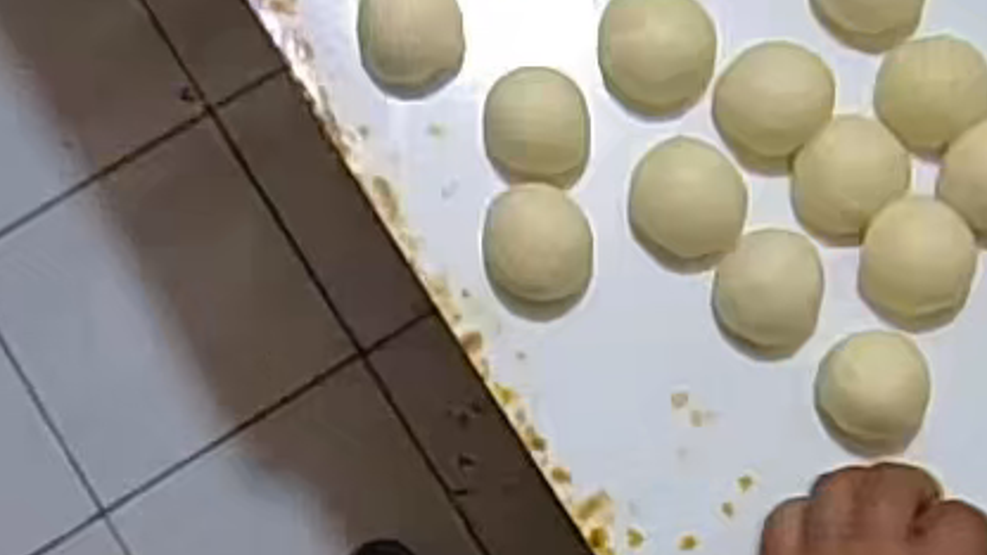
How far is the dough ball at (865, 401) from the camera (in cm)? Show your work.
Edge pixels: (872, 329), (872, 458)
Physical size: about 5.4 cm
Apparent size = 458 - 329 = 129 px
Focal length: about 1340 px
Distance from the camera = focal length * physical size / apparent size = 1340 * 5.4 / 129 = 56.1 cm
